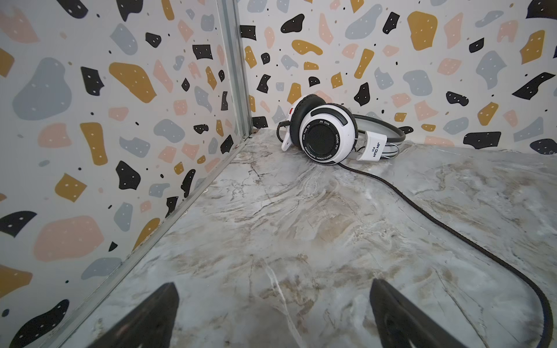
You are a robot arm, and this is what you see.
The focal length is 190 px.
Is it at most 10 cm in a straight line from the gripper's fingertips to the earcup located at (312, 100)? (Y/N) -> N
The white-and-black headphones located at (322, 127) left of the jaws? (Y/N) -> N
